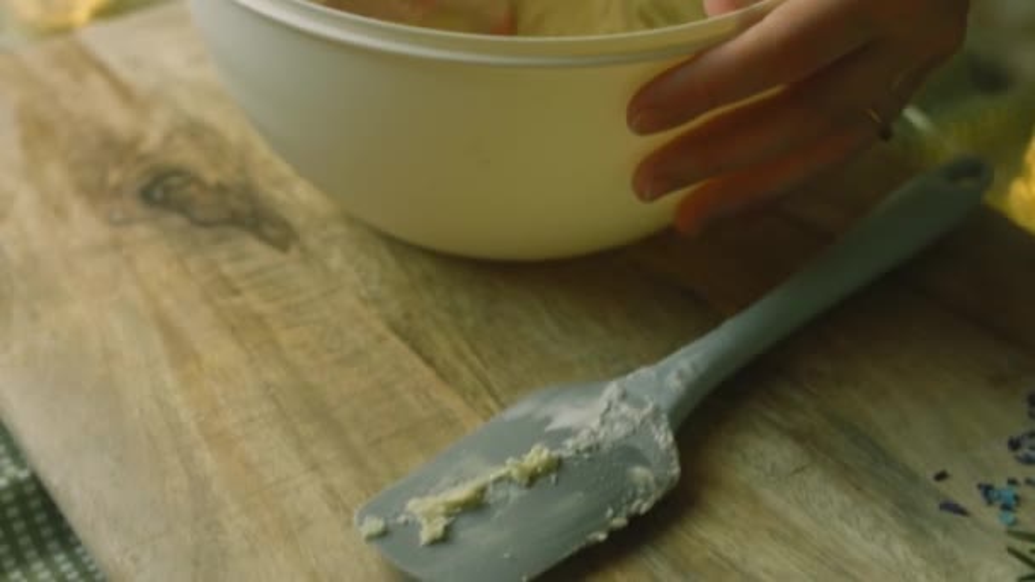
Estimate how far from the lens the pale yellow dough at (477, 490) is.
Approx. 0.570 m.

